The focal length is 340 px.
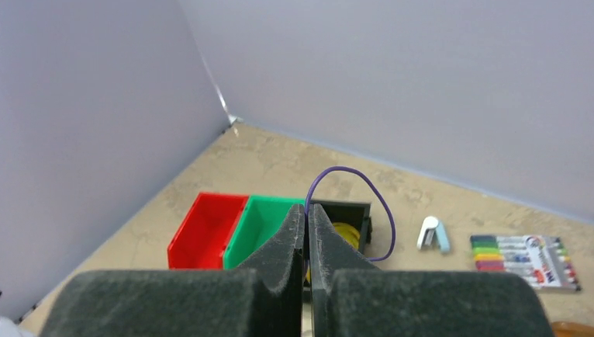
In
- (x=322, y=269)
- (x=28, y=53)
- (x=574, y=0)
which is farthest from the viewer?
(x=28, y=53)

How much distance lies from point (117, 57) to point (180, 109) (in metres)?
0.201

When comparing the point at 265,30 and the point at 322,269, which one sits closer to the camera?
the point at 322,269

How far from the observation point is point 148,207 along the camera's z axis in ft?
2.770

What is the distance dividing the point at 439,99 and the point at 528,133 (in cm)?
15.1

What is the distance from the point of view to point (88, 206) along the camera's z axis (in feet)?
2.574

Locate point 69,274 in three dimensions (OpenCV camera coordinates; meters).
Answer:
(-0.523, 0.244, 0.783)

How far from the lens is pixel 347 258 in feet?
0.277

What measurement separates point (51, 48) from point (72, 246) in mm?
427

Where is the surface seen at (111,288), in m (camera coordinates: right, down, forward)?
(-0.019, 0.012, 0.034)

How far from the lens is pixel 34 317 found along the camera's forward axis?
0.692 metres

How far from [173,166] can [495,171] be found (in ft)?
2.583

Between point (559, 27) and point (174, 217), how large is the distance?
789 mm

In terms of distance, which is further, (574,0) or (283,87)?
(283,87)

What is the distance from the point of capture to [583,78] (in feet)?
1.420

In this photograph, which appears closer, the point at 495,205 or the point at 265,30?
the point at 495,205

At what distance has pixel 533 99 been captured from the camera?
0.488m

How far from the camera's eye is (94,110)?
742 mm

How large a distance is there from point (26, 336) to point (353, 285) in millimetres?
391

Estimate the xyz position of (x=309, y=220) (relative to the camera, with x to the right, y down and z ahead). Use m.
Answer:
(0.004, 0.019, 0.122)

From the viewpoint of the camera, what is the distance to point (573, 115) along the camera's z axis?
46.9 cm

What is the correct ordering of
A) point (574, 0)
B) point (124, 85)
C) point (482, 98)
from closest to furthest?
1. point (574, 0)
2. point (482, 98)
3. point (124, 85)

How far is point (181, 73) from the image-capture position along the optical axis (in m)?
0.887
